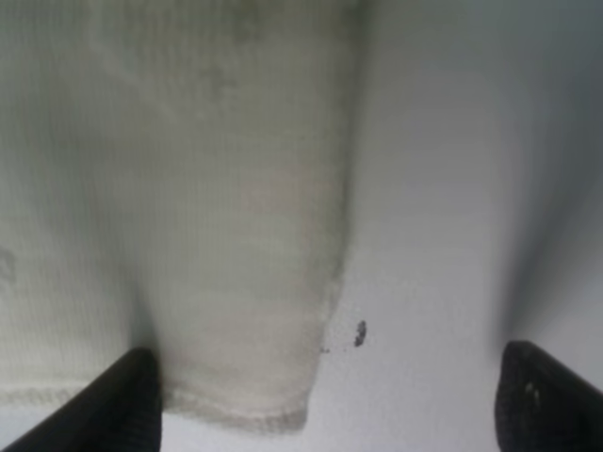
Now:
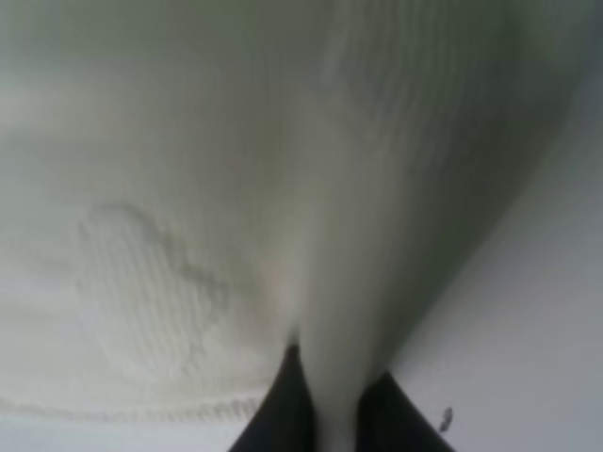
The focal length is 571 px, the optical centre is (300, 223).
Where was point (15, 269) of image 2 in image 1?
out of view
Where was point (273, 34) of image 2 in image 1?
out of view
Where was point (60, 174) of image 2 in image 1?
out of view
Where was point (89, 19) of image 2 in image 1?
out of view
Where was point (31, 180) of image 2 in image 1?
out of view
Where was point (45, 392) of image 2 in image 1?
out of view
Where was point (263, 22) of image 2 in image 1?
out of view
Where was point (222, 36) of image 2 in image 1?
out of view
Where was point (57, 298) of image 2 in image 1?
out of view
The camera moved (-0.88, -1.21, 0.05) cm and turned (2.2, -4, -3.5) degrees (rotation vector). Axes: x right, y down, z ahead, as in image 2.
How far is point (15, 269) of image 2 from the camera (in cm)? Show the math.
Match in image 1: out of view, so can't triangulate
Depth ≈ 11.5 cm
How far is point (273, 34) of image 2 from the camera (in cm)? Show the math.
Match in image 1: out of view, so can't triangulate
Depth ≈ 9.3 cm
